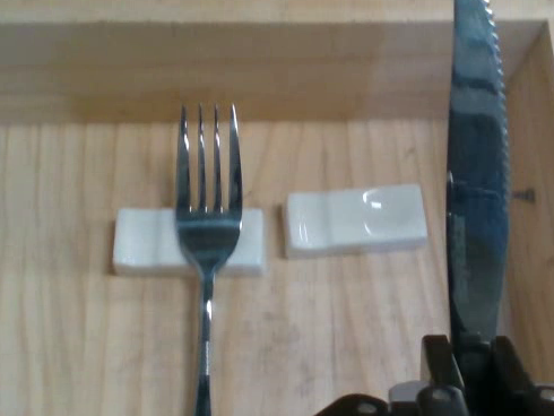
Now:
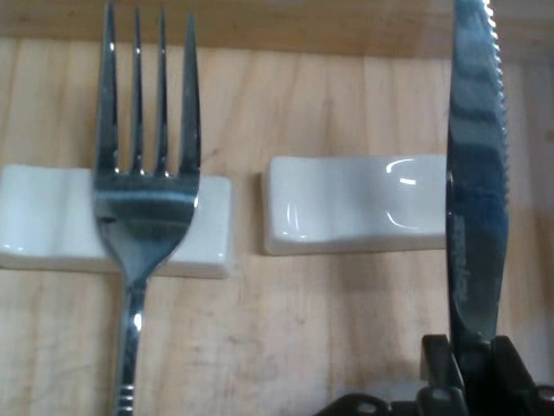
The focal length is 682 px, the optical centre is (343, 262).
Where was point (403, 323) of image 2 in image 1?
[381, 300]
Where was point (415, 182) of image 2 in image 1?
[380, 205]
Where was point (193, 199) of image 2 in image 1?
[239, 224]
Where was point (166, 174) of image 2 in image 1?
[221, 209]
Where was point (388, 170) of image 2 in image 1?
[364, 198]
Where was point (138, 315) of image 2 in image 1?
[209, 301]
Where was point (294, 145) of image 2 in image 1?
[303, 184]
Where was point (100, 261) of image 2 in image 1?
[182, 268]
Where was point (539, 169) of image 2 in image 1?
hidden
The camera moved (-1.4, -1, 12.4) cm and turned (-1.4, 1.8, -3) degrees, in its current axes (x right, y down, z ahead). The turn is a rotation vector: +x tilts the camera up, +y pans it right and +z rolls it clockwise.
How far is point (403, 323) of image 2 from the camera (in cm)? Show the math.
In image 1: (381, 300)
Lens distortion: small
Corrected for the turn = (381, 300) rotated by (1.4, -1.8, 3) degrees = (358, 285)
Parallax in x = 358 - 403 = -45 px
Pixels from centre = 358 - 343 = 15 px
Depth = (focal length * move right - pixels from centre * move ahead) / parallax = (682 * (-1.4) - 15 * 12.4) / (-45) = (-954.8 - 186) / (-45) = -1140.8 / (-45) = 25.4 cm
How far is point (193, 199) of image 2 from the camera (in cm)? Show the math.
In image 1: (239, 224)
Lens distortion: small
Corrected for the turn = (239, 224) rotated by (1.4, -1.8, 3) degrees = (219, 201)
Parallax in x = 219 - 193 = 26 px
Pixels from centre = 219 - 343 = -124 px
Depth = (focal length * move right - pixels from centre * move ahead) / parallax = (682 * (-1.4) - (-124) * 12.4) / 26 = (-954.8 - (-1537.6)) / 26 = 582.8 / 26 = 22.4 cm
